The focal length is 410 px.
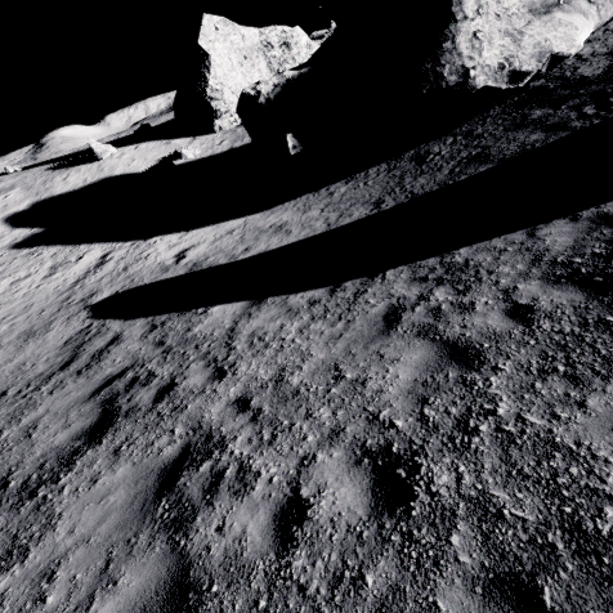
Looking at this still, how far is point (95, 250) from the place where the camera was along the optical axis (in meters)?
20.2

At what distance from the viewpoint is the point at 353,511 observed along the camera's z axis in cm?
368

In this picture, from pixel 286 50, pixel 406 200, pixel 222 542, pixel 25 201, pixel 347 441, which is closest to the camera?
pixel 222 542

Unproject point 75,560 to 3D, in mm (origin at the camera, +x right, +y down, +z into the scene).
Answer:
(-2480, 2735, 4215)

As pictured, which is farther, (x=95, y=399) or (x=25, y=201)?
(x=25, y=201)

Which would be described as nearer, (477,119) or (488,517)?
(488,517)

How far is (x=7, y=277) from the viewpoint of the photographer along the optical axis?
18971mm

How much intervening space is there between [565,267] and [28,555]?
8.11m

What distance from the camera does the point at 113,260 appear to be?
18209 millimetres

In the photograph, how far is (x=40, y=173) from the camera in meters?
33.3

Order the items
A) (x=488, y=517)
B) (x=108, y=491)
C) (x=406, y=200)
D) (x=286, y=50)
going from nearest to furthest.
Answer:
(x=488, y=517) → (x=108, y=491) → (x=406, y=200) → (x=286, y=50)

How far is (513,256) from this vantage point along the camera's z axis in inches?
287

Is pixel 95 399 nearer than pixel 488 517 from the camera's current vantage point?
No

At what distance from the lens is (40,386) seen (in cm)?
912

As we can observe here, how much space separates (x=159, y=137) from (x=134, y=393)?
109ft

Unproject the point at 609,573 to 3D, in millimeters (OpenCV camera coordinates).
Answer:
(1933, 1711, 2559)

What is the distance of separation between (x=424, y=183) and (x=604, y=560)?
12581mm

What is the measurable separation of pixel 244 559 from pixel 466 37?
19.0 m

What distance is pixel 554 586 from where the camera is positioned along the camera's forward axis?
2.60 m

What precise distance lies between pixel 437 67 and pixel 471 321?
46.9 feet

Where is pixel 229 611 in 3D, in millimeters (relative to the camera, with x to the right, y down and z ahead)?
(-626, 2489, 3200)

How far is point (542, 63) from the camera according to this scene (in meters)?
16.4

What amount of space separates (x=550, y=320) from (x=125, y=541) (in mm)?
5697
